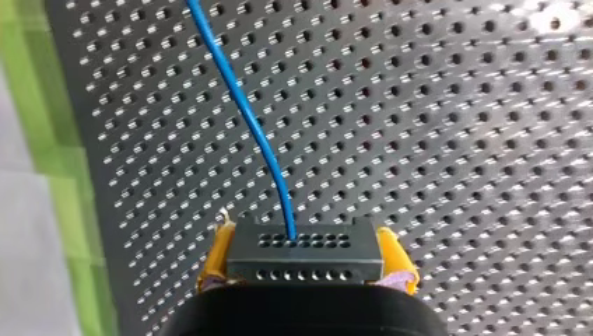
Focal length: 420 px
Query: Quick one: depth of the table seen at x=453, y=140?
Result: The camera sees the table seen at x=453, y=140 at a depth of 30.6 cm.
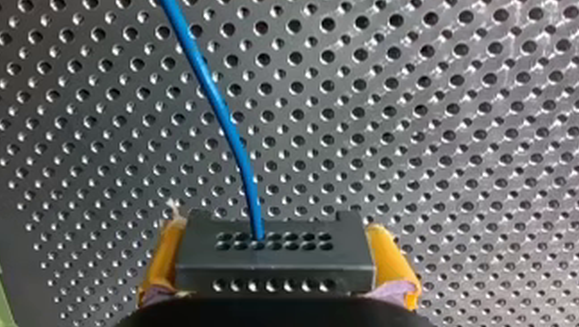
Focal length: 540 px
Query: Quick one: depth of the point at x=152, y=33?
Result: The camera sees the point at x=152, y=33 at a depth of 32.7 cm.
